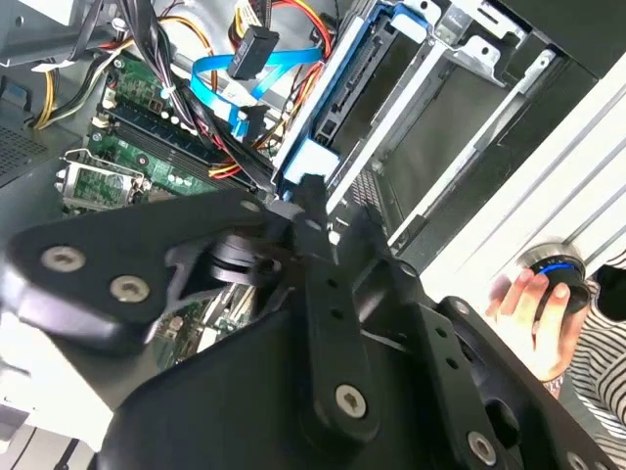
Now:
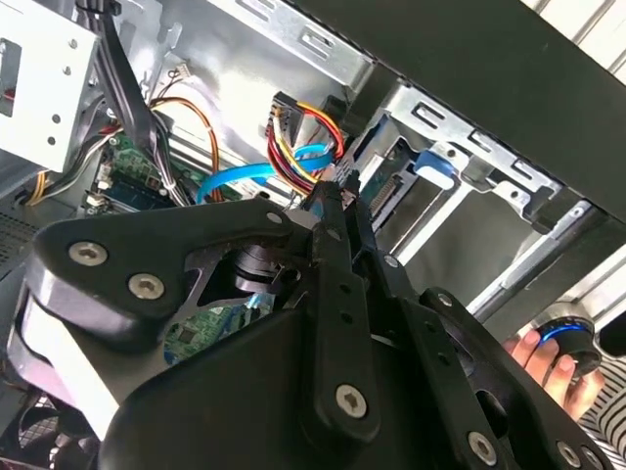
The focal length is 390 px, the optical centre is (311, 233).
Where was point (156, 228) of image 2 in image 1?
on the gripper
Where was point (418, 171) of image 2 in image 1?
[393, 22]
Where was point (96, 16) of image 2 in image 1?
out of view
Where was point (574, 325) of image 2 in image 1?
[564, 264]
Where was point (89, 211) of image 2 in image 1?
[94, 136]
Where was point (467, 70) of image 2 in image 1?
out of view
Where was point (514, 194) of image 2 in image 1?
[485, 50]
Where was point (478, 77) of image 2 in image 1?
out of view
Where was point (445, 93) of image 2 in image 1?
out of view
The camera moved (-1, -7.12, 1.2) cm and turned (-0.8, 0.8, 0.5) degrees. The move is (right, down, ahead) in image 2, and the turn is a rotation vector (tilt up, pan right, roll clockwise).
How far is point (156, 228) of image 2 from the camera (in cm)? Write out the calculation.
Same point in image 1: it moves with the camera, so can't triangulate
Depth by eye ≈ 8.4 cm
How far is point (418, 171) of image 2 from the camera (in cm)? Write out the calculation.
Same point in image 1: (393, 22)
Lens distortion: small
Without the rotation = (393, 22) rotated by (0.8, -0.8, -0.5) degrees = (386, 15)
Disparity in y = 15 - 171 = -156 px
Pixels from centre = 15 - 233 = -218 px
Depth = (focal length * move down - pixels from centre * move ahead) / disparity = (390 * (-7.12) - (-218) * 1.2) / (-156) = (-2776.8 - (-261.6)) / (-156) = -2515.2 / (-156) = 16.1 cm
